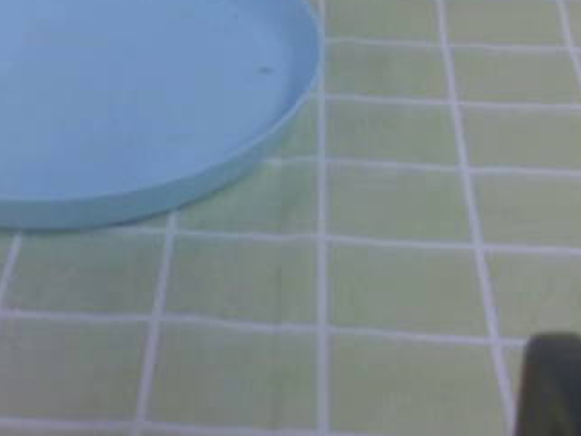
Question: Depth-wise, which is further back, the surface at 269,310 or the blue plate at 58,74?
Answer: the blue plate at 58,74

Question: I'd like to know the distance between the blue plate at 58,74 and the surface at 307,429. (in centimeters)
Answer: roughly 19.5 cm

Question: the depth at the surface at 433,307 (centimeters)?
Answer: roughly 33.8 cm

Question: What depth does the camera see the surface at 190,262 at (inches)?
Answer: roughly 13.7 in

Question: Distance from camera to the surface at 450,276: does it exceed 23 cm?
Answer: yes

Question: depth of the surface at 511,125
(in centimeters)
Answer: roughly 41.4 cm

